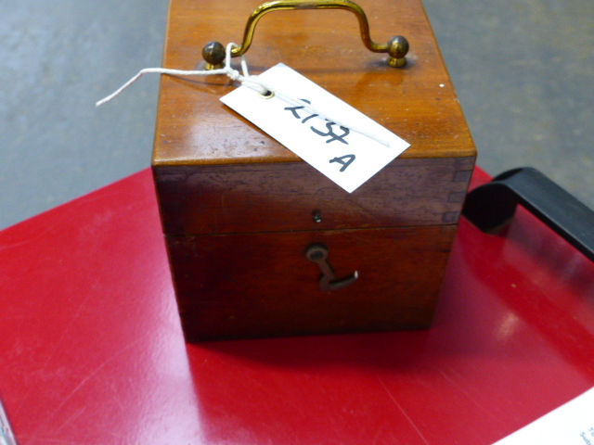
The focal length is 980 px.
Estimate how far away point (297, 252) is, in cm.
50.4
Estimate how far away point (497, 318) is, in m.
0.562
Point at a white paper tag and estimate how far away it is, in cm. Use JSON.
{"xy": [317, 130], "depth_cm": 47.5}
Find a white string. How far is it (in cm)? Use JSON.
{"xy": [245, 82], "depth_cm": 49.2}
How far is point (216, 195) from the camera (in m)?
0.469
